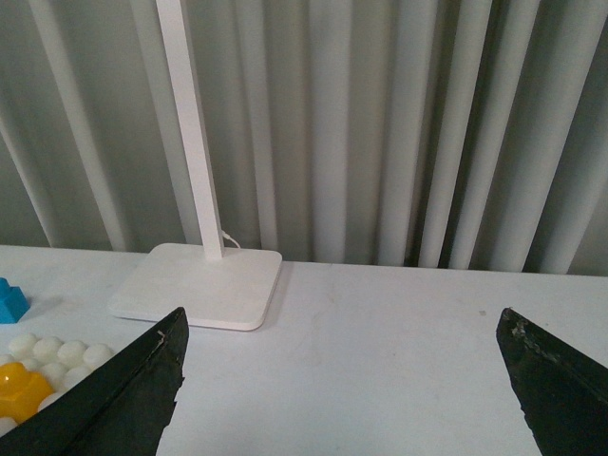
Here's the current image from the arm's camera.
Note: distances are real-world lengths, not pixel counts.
### How far is the spot at 426,245 to the spot at 170,224?
42.0 cm.

### At what distance from the camera does the yellow block appear?
32.6 cm.

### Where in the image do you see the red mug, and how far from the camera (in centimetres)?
Not in the image.

